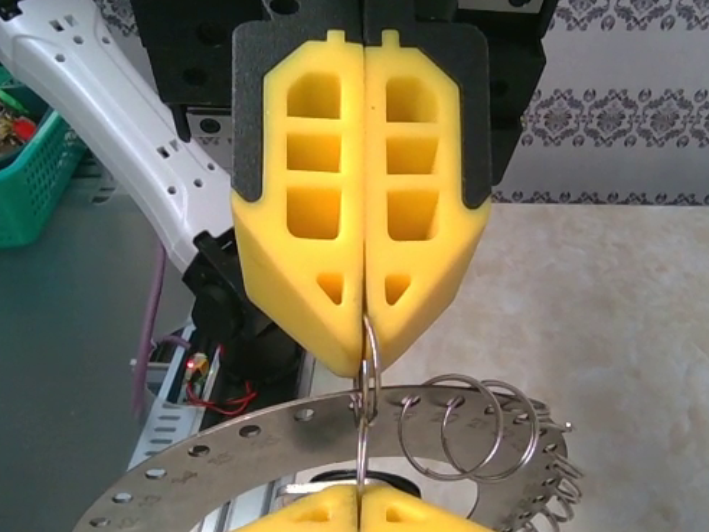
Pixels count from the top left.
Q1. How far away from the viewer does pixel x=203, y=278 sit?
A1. 38.7 cm

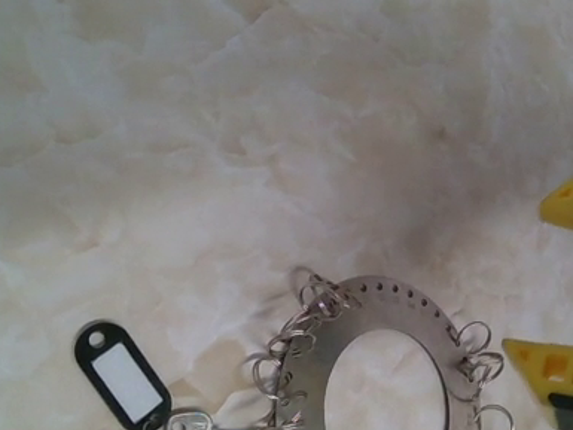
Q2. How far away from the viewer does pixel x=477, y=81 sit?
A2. 41.6 cm

